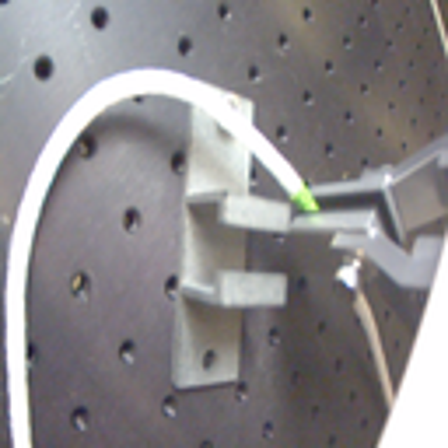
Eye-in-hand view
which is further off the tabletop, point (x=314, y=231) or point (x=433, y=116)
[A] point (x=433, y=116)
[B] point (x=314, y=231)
B

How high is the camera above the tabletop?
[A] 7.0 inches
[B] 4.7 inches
B

